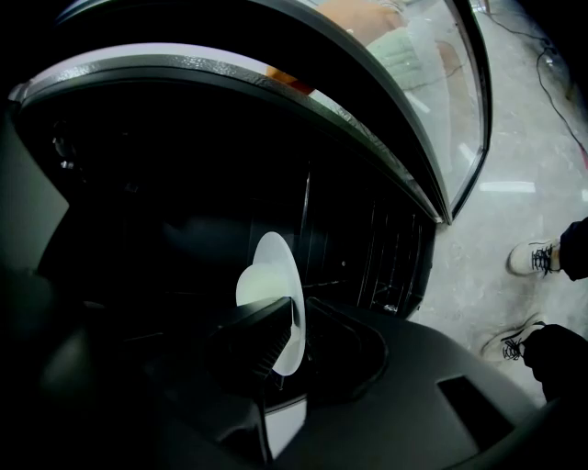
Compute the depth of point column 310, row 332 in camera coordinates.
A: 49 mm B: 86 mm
B
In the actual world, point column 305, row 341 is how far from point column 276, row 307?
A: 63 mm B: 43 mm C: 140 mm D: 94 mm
B
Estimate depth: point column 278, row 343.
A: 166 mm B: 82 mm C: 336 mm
B
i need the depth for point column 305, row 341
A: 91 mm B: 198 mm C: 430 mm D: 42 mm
A
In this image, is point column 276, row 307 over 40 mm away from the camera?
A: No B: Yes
B
